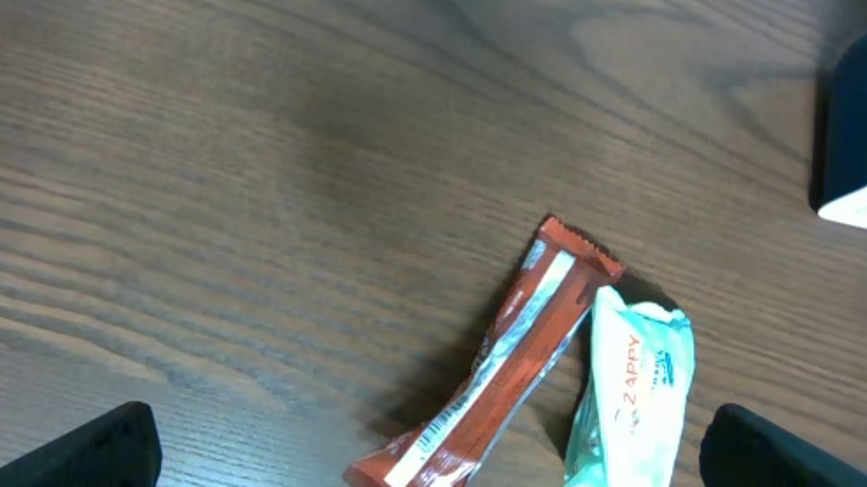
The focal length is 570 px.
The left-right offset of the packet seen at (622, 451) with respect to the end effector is 3.5 in right.
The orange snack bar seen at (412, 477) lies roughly 6.9 in from the fingertips.
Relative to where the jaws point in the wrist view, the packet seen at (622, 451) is 5.3 in down.
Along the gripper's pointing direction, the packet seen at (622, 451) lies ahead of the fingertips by 4.8 in.
